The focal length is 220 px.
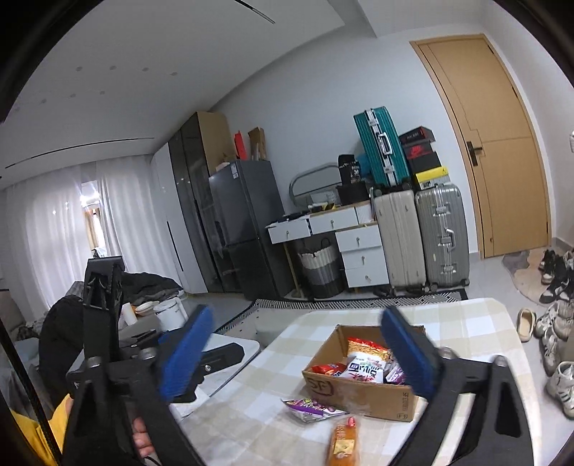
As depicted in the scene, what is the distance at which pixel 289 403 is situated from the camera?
13.36 inches

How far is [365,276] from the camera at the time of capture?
1.774 meters

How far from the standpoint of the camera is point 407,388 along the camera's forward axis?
0.806 feet

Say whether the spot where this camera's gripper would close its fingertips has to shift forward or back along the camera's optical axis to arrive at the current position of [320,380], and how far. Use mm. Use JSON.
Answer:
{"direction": "forward", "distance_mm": 209}

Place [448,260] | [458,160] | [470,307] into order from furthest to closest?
[458,160] → [448,260] → [470,307]

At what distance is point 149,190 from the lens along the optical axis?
315.4 cm

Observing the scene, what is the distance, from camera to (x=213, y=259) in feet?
9.338

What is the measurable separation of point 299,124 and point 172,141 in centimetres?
201.6

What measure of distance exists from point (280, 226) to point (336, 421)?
5.881 feet

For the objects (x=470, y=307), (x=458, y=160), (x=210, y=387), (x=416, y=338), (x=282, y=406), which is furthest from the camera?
(x=458, y=160)

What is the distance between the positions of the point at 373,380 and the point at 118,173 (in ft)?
13.692

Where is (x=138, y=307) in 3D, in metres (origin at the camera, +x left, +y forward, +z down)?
(1.064, 1.156, 0.397)

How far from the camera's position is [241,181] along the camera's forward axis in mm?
2128

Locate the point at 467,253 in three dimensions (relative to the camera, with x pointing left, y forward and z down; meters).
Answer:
(-1.280, 1.294, 0.042)

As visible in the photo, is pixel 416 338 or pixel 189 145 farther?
pixel 189 145

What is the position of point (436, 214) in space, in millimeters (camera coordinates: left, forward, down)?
(-993, 1345, -245)

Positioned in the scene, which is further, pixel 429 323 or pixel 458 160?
pixel 458 160

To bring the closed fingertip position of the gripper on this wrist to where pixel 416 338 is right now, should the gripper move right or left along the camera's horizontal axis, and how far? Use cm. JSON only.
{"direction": "right", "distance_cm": 5.8}

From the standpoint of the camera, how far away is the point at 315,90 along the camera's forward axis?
2014mm

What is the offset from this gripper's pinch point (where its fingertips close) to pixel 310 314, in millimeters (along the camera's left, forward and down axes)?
(-49, 668, 209)

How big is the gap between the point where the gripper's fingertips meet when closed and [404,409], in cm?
31.3

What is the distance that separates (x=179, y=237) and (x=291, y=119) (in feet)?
7.868

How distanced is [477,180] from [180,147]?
369.8cm

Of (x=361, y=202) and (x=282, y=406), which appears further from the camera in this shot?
(x=361, y=202)

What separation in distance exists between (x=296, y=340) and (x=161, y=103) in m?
3.009

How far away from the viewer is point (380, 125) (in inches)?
55.99

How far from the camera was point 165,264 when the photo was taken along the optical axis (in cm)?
330.9
